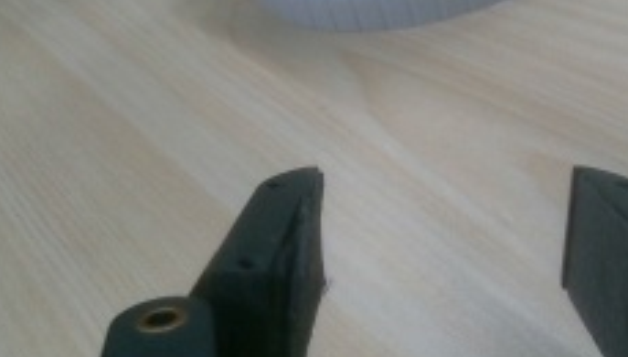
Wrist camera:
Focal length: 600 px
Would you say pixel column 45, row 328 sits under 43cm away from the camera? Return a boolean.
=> True
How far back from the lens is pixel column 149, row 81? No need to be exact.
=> 25cm.
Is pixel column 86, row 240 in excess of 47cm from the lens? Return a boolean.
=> False
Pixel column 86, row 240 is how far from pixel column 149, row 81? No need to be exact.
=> 8cm.
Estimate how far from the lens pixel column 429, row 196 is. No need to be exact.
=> 16cm.
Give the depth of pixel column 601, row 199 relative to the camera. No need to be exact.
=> 8cm.
